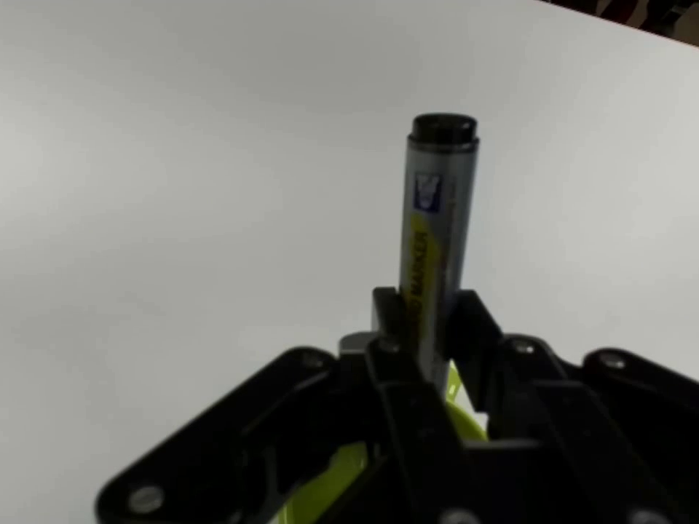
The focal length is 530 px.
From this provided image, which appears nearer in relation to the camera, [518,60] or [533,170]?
[533,170]

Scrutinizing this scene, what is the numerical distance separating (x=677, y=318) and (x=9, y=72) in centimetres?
45.1

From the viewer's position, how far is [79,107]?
336 millimetres

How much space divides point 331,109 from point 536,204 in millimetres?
150

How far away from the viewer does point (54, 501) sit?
0.845 ft

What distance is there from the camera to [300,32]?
15.02 inches

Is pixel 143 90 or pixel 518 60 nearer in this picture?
pixel 143 90

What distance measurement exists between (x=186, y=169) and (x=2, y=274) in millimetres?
119

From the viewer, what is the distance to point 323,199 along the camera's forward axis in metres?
0.34

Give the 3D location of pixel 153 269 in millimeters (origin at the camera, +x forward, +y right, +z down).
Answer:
(305, -113, 4)

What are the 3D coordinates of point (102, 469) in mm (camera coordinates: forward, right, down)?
(265, -125, 105)

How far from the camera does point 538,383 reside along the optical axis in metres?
0.11

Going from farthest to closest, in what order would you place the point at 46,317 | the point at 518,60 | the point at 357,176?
the point at 518,60 > the point at 357,176 > the point at 46,317

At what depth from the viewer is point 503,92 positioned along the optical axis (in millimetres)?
385

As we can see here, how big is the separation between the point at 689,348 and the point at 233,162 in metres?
0.30

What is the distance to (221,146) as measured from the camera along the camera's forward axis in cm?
34.0

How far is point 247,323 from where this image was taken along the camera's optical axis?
30.1 cm

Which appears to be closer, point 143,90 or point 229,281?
point 229,281

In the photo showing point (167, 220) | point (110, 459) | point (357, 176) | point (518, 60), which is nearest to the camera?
point (110, 459)

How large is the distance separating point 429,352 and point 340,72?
268mm

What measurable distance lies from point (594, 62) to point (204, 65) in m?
0.29

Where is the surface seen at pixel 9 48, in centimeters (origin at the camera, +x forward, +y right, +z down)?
(34.5, -22.3, -14.1)

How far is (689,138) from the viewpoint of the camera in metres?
0.39
